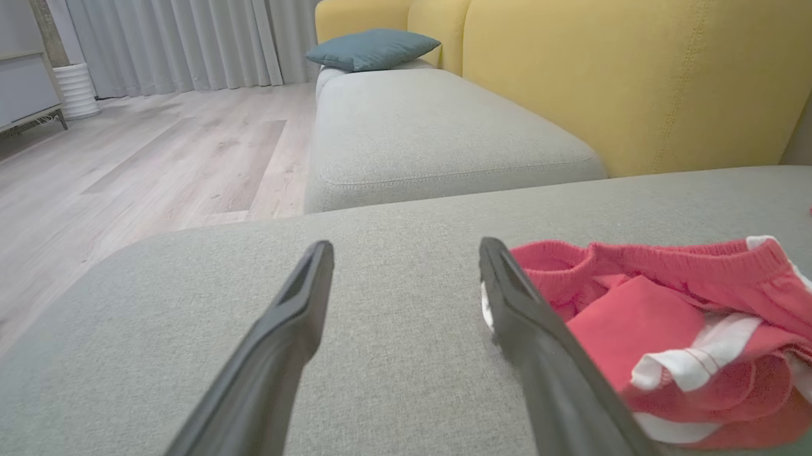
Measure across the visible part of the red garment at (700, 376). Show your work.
Physical size ≈ 10.7 cm
Edges: (700, 246), (700, 448)
Apparent size = 448 - 246 = 202 px
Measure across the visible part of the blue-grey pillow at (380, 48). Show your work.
Physical size ≈ 64.4 cm
Edges: (305, 55), (440, 44)
Apparent size = √((440 - 305)² + (55 - 44)²) = 135 px
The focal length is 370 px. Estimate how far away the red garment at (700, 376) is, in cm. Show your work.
Depth = focal length · physical size / apparent size = 370 · 10.7 / 202 = 19.6 cm
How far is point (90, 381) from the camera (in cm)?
24.9
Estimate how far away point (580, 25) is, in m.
0.78
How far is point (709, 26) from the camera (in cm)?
54.0
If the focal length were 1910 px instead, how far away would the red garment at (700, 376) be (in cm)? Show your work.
Depth = focal length · physical size / apparent size = 1910 · 10.7 / 202 = 101.2 cm
